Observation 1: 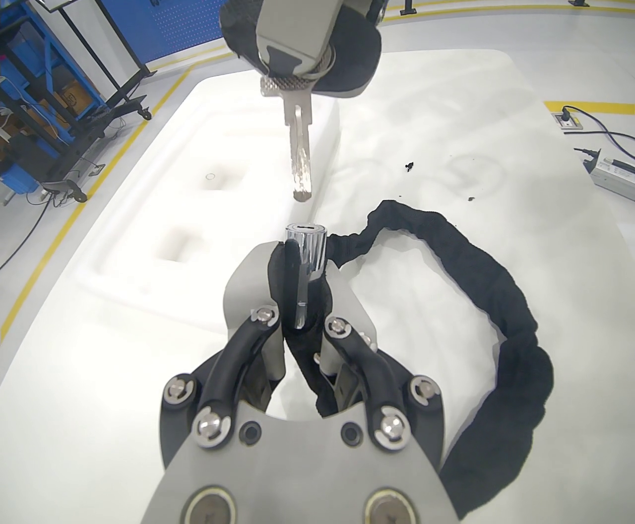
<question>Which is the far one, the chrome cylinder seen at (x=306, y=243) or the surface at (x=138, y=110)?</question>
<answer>The surface at (x=138, y=110).</answer>
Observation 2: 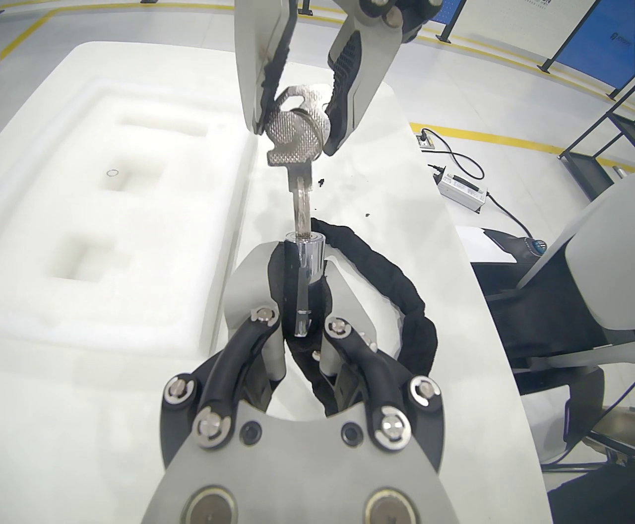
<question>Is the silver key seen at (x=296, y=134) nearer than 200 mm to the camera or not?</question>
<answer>Yes.</answer>
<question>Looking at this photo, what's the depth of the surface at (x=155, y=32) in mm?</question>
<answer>1586 mm.</answer>
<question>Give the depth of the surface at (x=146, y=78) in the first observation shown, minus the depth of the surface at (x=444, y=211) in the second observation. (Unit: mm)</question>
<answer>2382 mm.</answer>
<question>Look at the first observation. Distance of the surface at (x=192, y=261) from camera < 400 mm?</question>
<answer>Yes.</answer>
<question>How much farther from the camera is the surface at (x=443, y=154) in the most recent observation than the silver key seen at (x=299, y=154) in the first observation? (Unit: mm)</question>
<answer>1307 mm.</answer>
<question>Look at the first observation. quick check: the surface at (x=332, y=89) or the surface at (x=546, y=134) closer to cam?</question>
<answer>The surface at (x=332, y=89).</answer>
